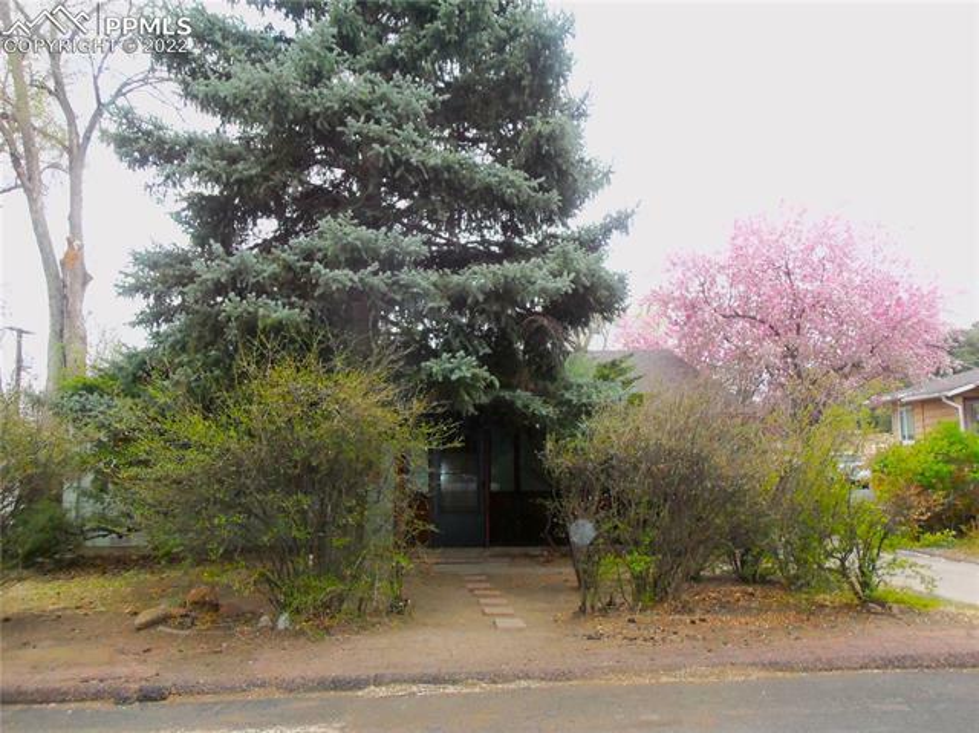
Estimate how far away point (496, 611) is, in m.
8.004
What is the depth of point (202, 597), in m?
7.635
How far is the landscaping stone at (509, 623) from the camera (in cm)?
732.4
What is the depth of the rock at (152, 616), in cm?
720.7
